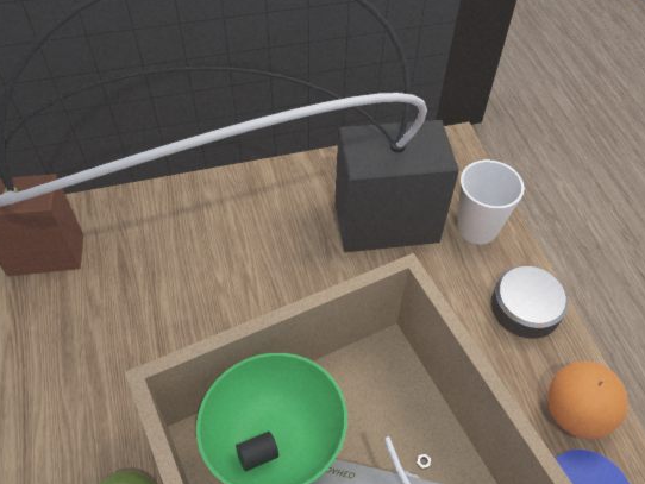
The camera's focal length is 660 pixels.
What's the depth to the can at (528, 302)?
The camera is separated from the can at (528, 302) by 74.4 cm.

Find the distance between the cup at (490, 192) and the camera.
The depth of the cup at (490, 192) is 83.3 cm.

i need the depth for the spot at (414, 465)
The distance from the camera to the spot at (414, 465) is 66.7 cm.

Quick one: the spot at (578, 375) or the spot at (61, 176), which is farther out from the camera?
Given the spot at (61, 176) and the spot at (578, 375), the farther one from the lens is the spot at (61, 176).

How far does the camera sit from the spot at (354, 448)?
The spot at (354, 448) is at a depth of 67.7 cm.

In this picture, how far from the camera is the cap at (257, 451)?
The cap at (257, 451) appears at a camera distance of 59.0 cm.

